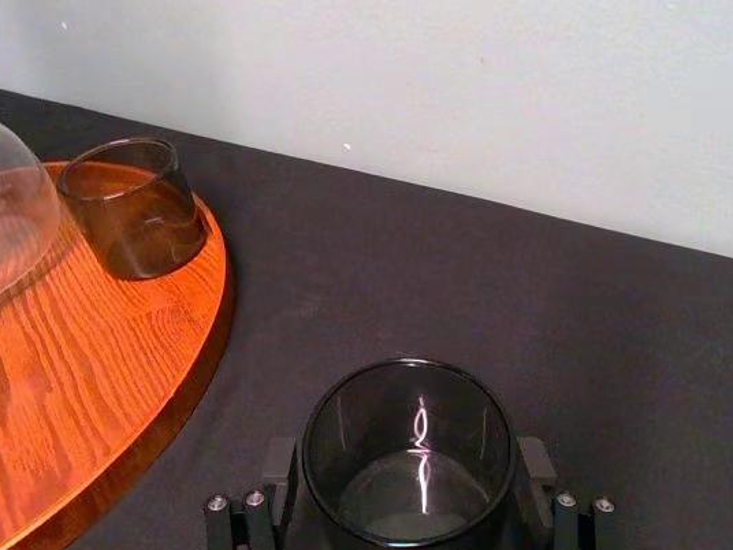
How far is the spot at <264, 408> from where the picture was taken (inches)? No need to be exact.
Depth: 10 in.
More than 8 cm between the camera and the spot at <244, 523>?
yes
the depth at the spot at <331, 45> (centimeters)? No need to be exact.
36 cm, roughly.
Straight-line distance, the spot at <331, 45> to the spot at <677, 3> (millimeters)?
approx 206 mm
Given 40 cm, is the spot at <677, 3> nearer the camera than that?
yes
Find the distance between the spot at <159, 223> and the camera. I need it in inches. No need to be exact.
The spot at <159, 223> sits about 12 in away.
